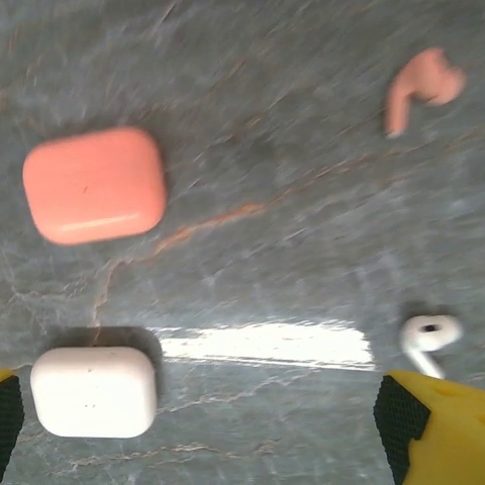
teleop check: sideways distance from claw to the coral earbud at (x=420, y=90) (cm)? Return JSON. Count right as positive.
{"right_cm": 8.6}

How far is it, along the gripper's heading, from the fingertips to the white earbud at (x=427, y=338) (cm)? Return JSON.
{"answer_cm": 6.3}

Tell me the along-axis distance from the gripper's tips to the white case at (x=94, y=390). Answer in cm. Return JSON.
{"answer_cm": 6.2}

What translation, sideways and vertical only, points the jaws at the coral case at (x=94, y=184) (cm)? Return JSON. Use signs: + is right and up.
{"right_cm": -4.3, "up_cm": 2.2}

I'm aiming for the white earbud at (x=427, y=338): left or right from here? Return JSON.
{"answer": "right"}

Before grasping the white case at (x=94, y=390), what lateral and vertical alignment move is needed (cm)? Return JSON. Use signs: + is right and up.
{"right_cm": -4.7, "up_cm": -6.8}

